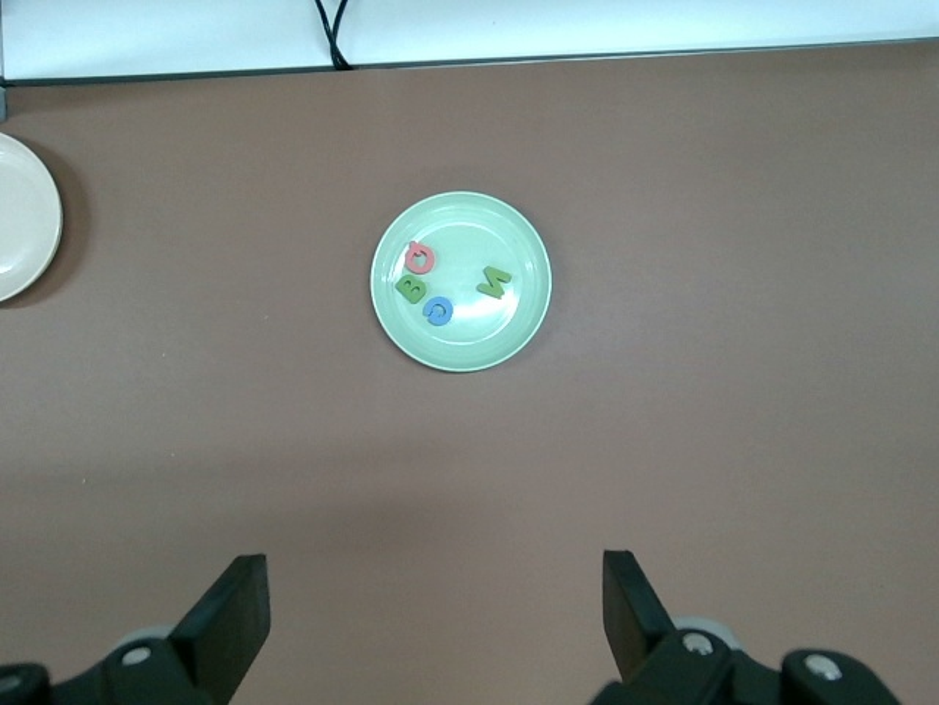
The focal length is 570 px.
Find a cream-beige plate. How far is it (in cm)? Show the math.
Location: (19, 219)
Opposite edges: (31, 150), (31, 284)
Span in the image = 284 - 150 = 134 px
True span ≈ 15.0 cm
Depth = focal length * true span / span in the image = 570 * 15.0 / 134 = 63.8 cm
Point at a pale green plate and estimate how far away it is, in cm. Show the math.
Location: (508, 334)
Opposite edges: (396, 218), (524, 345)
Span in the image = sqrt((524 - 396)^2 + (345 - 218)^2) = 180 px
True span ≈ 20.0 cm
Depth = focal length * true span / span in the image = 570 * 20.0 / 180 = 63.3 cm
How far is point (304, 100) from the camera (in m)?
0.655
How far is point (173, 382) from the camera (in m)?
0.642
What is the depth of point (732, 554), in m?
0.640
